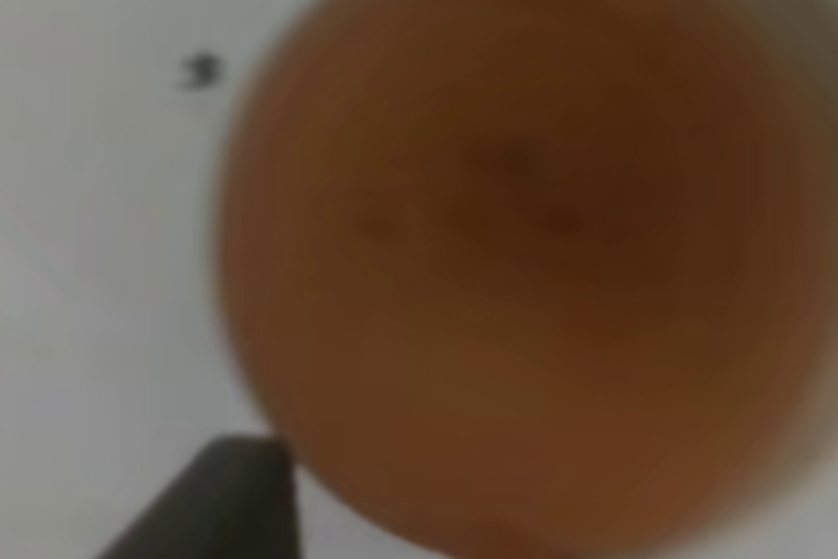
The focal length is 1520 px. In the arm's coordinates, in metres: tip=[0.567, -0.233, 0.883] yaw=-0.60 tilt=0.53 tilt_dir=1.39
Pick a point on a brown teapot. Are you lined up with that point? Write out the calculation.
Brown teapot: at (534, 203)
Spot straight below the gripper: (728, 360)
Error right in the image ≈ -0.017 m
Error up in the image ≈ 0.023 m
Image right, in the arm's axes = (cos(yaw), sin(yaw)) = (cos(-0.60), sin(-0.60)) = (0.825, -0.565)
Image up, in the arm's axes = (-sin(yaw), cos(yaw)) = (0.565, 0.825)
Move = error right × image right + error up × image up = -0.017 × (0.825, -0.565) + 0.023 × (0.565, 0.825) = (-0.001, 0.029) m
Target = tip + move = (0.567, -0.233) + (-0.001, 0.029) = (0.566, -0.204) m
Length of the move = √((-0.001)² + 0.029²) = 0.029 m
Lined up (within 0.02 m)? 0.029 ≥ 0.02, so no
